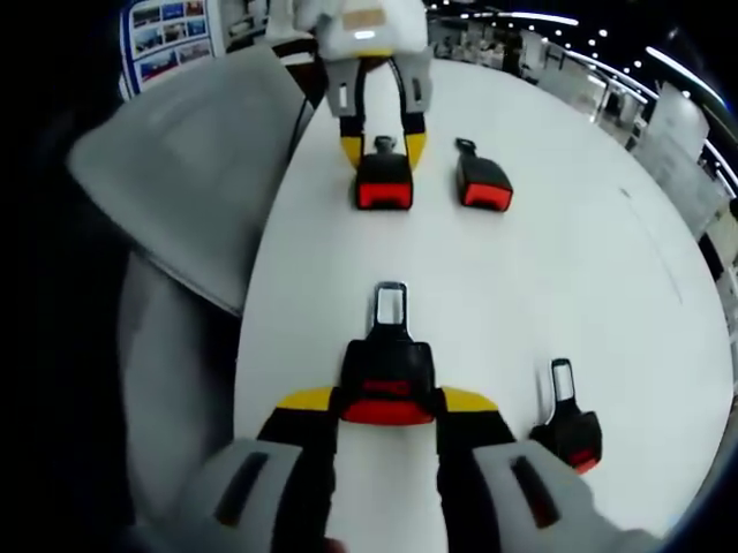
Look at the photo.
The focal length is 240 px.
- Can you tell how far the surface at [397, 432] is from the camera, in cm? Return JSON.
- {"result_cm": 12.3}
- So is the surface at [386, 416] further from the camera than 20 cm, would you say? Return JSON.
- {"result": false}
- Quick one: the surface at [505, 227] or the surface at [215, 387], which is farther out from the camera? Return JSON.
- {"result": "surface at [505, 227]"}
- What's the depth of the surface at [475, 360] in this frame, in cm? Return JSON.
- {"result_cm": 14.5}
